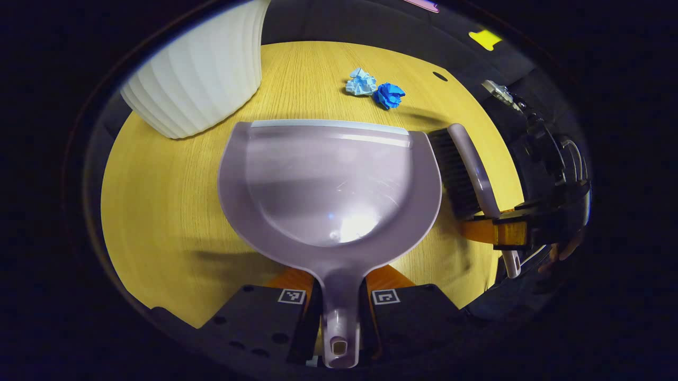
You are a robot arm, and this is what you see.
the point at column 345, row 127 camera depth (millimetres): 163
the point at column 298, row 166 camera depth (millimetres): 161
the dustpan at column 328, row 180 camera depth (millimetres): 163
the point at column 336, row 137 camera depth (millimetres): 167
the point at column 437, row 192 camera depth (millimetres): 136
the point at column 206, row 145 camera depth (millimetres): 167
